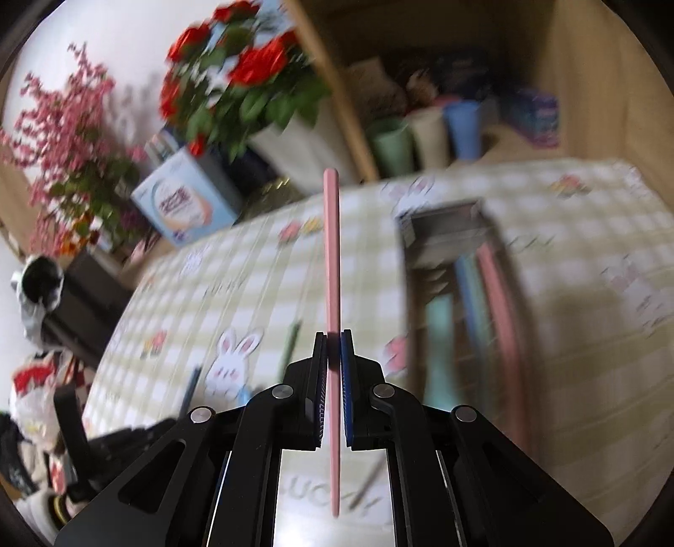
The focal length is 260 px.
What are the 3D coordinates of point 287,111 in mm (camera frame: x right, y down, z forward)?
(-57, -210, 272)

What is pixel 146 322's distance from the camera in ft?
1.452

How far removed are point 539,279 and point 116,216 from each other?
1.300 meters

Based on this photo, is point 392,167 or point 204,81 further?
point 392,167

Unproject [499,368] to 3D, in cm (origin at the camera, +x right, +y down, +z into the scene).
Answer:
(13.3, 7.1, 16.8)

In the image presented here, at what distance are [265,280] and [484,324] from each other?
0.927 ft

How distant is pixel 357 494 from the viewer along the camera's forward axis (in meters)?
0.147

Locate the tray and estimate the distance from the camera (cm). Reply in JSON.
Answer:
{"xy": [447, 226], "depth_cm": 26.9}

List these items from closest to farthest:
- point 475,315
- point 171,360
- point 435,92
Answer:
point 475,315 → point 171,360 → point 435,92

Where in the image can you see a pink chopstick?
[330, 252]

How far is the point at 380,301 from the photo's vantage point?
0.262m

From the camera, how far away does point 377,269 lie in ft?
0.955

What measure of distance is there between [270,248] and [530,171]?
1.444 feet

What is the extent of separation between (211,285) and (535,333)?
0.457m

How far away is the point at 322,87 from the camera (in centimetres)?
26.7

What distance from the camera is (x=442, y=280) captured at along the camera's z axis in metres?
0.247

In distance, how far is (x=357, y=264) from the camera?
0.310m

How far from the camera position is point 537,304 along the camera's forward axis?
18.2cm

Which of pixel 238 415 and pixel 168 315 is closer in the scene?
pixel 238 415
